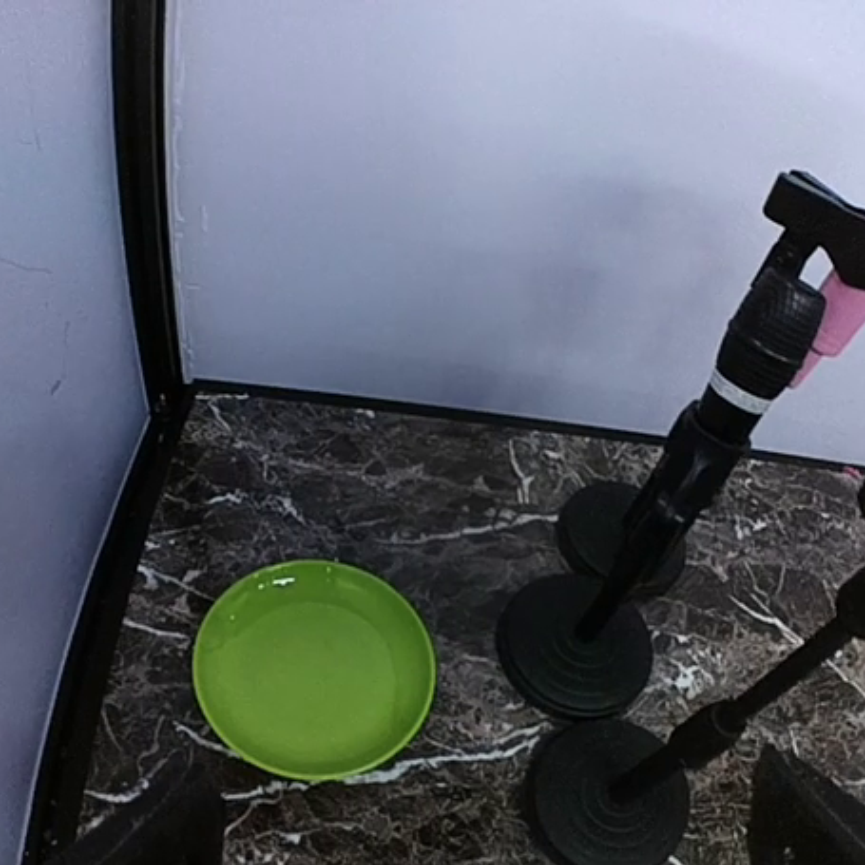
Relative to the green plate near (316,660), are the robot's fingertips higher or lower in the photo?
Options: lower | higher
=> lower
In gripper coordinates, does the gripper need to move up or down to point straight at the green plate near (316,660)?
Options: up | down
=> down
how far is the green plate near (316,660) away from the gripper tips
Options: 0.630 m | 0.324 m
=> 0.324 m
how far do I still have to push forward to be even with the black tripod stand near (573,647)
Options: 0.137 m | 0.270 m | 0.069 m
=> 0.270 m
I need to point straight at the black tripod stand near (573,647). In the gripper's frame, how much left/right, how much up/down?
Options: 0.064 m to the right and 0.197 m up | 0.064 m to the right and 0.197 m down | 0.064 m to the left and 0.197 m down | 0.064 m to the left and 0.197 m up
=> 0.064 m to the right and 0.197 m down
